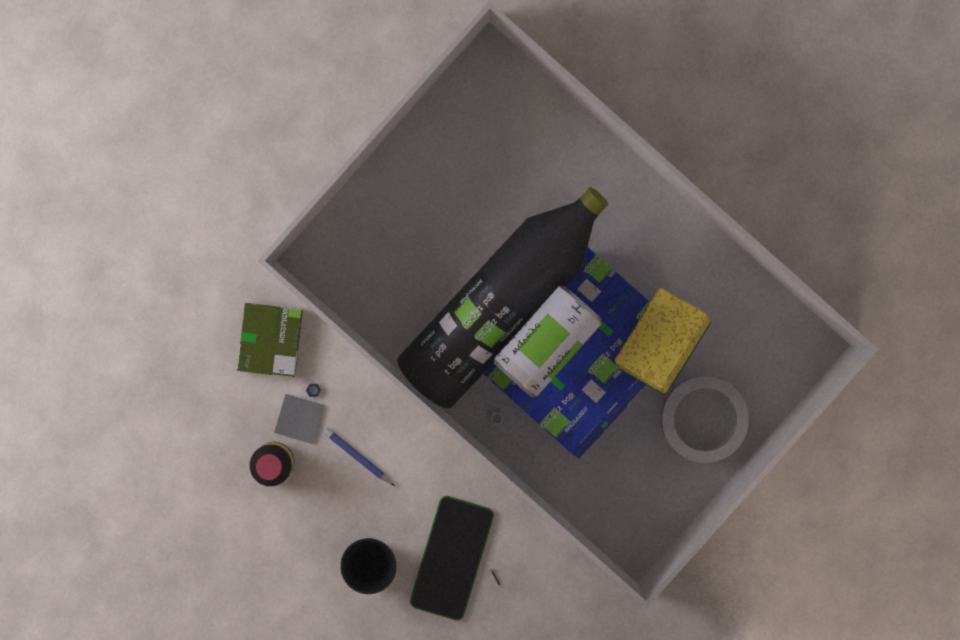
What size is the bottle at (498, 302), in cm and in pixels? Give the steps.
Real size ~ 31.7 cm
Opposite edges: (417, 389), (600, 194)
Size in pixels = sqrt((600 - 417)**2 + (389 - 194)**2) = 267 px
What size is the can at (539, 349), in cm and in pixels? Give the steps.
Real size ~ 12.0 cm
Opposite edges: (513, 379), (582, 302)
Size in pixels = sqrt((582 - 513)**2 + (379 - 302)**2) = 103 px
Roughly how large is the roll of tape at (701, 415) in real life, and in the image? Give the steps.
Real size ~ 10.6 cm
Opposite edges: (673, 387), (735, 449)
Size in pixels = sqrt((735 - 673)**2 + (449 - 387)**2) = 88 px
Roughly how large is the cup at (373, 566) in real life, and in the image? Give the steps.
Real size ~ 6.8 cm
Opposite edges: (340, 566), (396, 566)
Size in pixels = 396 - 340 = 56 px
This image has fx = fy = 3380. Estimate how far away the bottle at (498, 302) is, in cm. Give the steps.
Distance = focal length * real size / size in pixels = 3380 * 31.7 / 267 = 401.3 cm
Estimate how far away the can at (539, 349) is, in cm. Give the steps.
Distance = focal length * real size / size in pixels = 3380 * 12.0 / 103 = 393.8 cm
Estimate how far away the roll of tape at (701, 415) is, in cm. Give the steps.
Distance = focal length * real size / size in pixels = 3380 * 10.6 / 88 = 407.1 cm
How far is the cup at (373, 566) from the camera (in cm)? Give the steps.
Distance = focal length * real size / size in pixels = 3380 * 6.8 / 56 = 410.4 cm
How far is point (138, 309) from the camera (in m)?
4.099
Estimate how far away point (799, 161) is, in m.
4.097
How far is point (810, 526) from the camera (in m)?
4.104
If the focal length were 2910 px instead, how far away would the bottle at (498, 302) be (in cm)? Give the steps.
Distance = focal length * real size / size in pixels = 2910 * 31.7 / 267 = 345.5 cm
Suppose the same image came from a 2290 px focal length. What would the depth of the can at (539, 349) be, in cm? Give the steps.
Distance = focal length * real size / size in pixels = 2290 * 12.0 / 103 = 266.8 cm
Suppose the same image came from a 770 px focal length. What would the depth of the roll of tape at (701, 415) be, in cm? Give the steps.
Distance = focal length * real size / size in pixels = 770 * 10.6 / 88 = 92.8 cm
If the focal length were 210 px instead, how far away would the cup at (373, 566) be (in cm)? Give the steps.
Distance = focal length * real size / size in pixels = 210 * 6.8 / 56 = 25.5 cm
